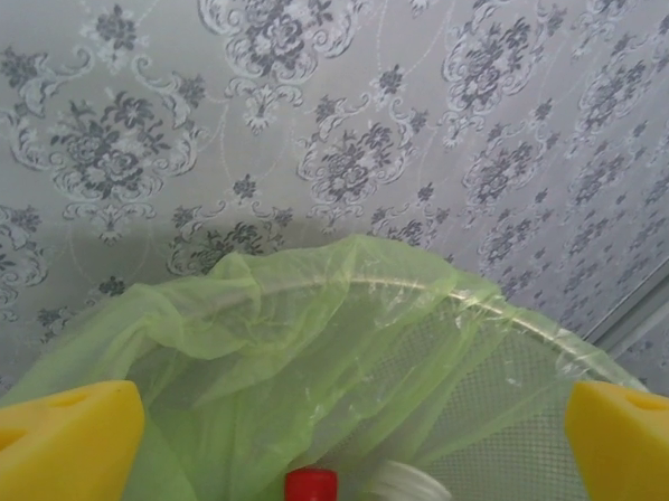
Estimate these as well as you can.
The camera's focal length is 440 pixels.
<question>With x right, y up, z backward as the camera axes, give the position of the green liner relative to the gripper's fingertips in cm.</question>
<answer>(-1.2, 0.9, -7.6)</answer>
